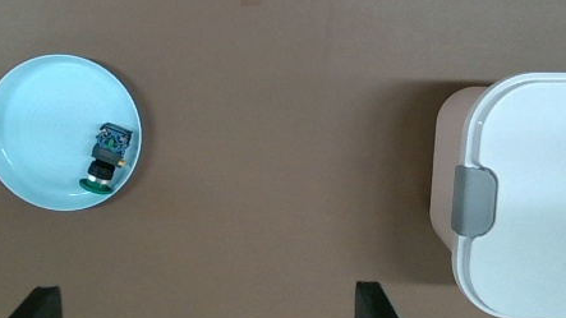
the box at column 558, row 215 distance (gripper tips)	17 inches.
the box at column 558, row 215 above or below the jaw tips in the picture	Above.
